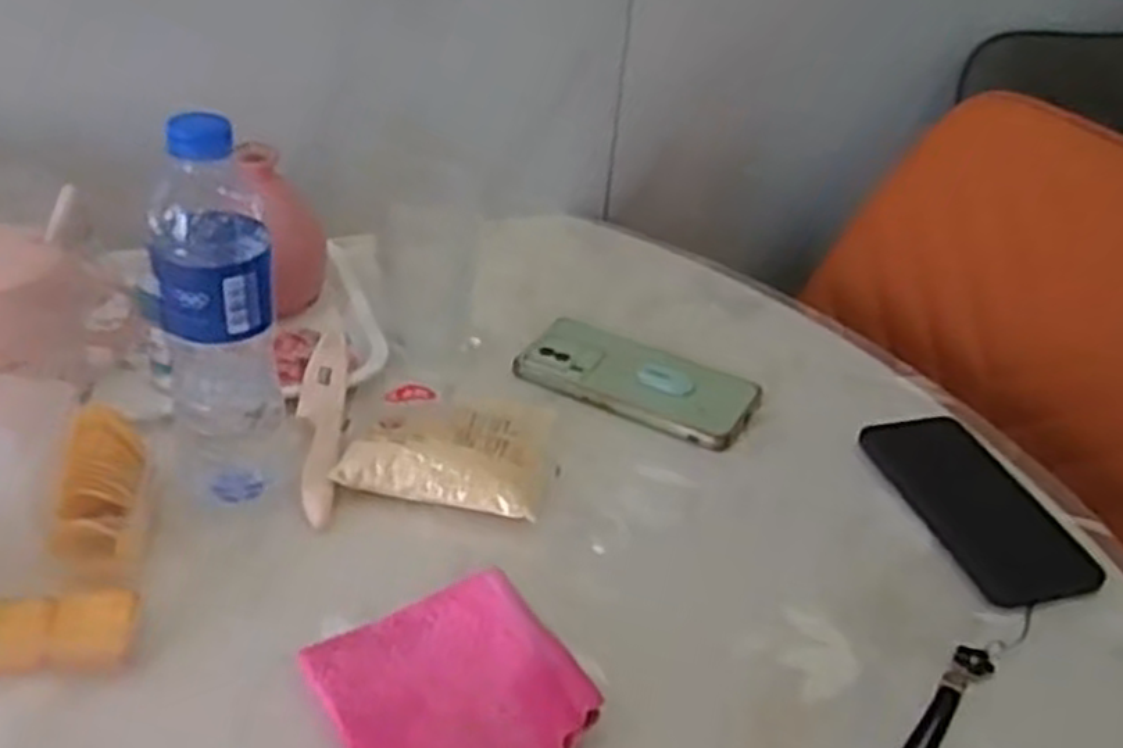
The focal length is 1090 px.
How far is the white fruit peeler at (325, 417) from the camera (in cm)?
68.6
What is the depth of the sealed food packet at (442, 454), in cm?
67.9
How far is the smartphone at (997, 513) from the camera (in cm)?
67.2
